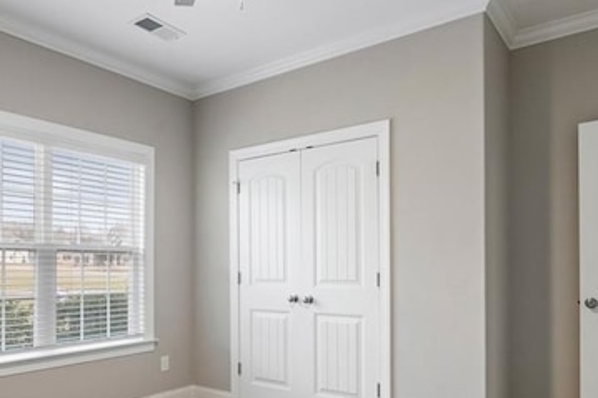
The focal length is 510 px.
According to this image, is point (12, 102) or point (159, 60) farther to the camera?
point (159, 60)

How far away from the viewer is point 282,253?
4011 mm

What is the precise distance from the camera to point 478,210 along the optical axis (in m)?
3.22

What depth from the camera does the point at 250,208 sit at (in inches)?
166

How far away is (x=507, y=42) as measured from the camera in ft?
12.5

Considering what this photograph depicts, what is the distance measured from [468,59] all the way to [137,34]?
2.18 meters

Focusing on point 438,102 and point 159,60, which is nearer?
point 438,102

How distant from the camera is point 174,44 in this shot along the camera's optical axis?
12.4 feet

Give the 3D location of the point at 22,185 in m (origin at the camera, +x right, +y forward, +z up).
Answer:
(-1.85, 3.31, 0.09)

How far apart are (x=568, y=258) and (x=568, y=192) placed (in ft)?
1.45

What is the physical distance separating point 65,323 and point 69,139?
4.35 ft

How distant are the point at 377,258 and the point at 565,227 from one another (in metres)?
1.25

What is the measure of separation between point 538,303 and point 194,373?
9.22 ft

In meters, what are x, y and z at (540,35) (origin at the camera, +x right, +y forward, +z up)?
(1.61, 3.78, 1.08)

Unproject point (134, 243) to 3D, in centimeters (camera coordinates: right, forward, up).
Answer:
(-134, 403, -37)

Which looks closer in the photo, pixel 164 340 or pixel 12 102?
pixel 12 102

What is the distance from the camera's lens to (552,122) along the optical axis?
12.2ft

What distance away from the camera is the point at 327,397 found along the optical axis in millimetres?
3672

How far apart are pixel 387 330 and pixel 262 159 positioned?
168cm

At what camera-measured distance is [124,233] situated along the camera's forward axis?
3.97m

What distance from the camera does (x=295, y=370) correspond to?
385cm
